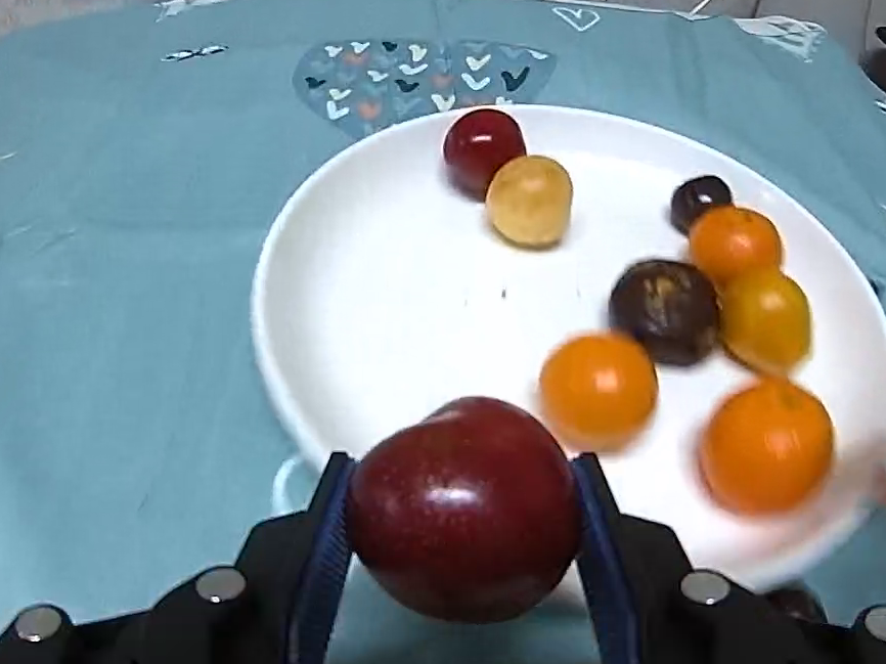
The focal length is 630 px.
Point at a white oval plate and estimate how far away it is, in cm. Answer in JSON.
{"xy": [296, 311], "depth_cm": 22.1}
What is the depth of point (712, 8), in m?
0.99
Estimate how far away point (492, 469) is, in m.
0.10
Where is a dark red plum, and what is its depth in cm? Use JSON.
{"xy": [463, 508], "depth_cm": 9.2}
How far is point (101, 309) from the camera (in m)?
0.24
